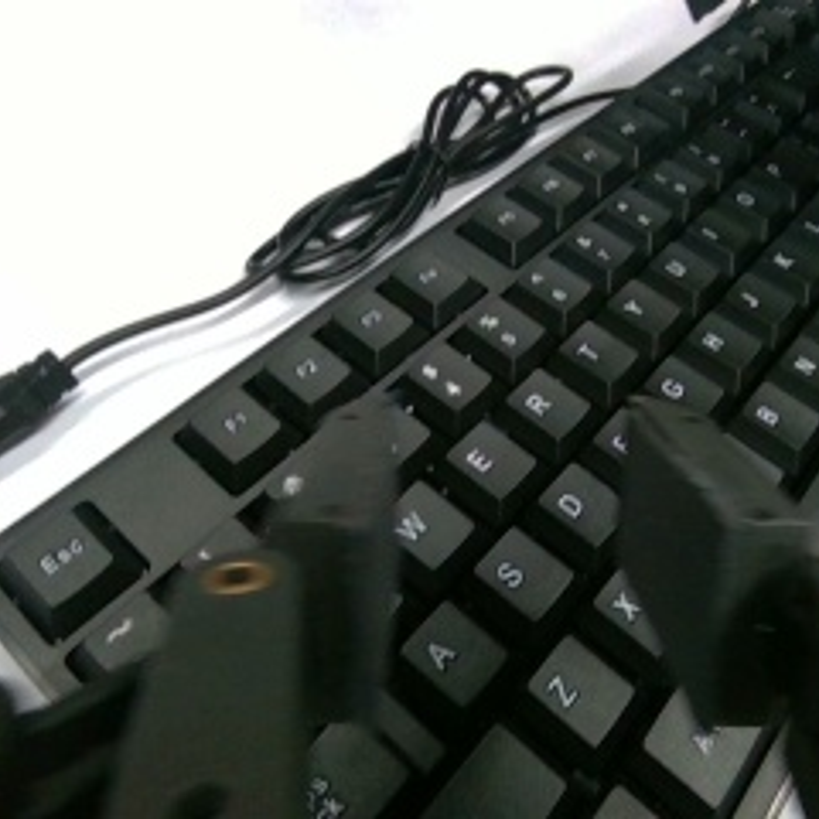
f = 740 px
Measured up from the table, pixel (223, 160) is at 0.0 in.
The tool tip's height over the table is 1.8 in.
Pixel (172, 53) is 0.0 in above the table.
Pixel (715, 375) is 0.6 in above the table.
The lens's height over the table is 5.5 in.
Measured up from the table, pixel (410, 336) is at 0.8 in.
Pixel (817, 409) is 0.6 in above the table.
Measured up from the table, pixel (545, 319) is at 0.7 in.
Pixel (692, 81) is 0.8 in above the table.
